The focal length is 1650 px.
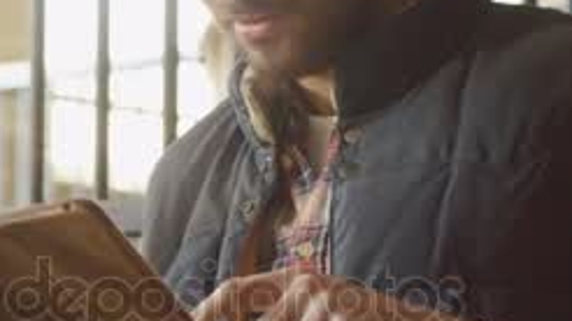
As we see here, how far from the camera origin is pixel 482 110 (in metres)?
1.09

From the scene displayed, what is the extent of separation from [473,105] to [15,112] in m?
3.71

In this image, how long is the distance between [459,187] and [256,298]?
19 cm

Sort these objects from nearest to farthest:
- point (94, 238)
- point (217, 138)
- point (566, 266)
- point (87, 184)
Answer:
1. point (94, 238)
2. point (566, 266)
3. point (217, 138)
4. point (87, 184)

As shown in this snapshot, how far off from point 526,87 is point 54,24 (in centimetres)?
424

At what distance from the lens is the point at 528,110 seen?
106 cm

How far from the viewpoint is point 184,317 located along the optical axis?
0.87 m

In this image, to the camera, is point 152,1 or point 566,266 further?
point 152,1

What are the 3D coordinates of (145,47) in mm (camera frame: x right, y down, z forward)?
(-459, -368, 5354)

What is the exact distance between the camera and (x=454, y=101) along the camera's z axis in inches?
43.9

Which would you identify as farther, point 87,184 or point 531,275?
point 87,184

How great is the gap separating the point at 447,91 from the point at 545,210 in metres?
0.13

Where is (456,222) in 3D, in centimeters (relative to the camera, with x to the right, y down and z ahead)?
(11, 4, 106)

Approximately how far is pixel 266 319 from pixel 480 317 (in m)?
0.19

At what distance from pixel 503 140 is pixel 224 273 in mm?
232

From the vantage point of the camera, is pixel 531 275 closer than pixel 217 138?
Yes

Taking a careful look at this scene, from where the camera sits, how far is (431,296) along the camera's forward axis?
1.06 m

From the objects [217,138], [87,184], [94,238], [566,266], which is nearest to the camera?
[94,238]

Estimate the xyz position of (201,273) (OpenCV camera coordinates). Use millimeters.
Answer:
(-63, 84, 1224)

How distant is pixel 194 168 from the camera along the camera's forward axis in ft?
4.26

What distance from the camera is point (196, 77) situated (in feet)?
15.8

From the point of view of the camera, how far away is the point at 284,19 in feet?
3.70

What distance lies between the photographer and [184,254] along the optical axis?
124 cm
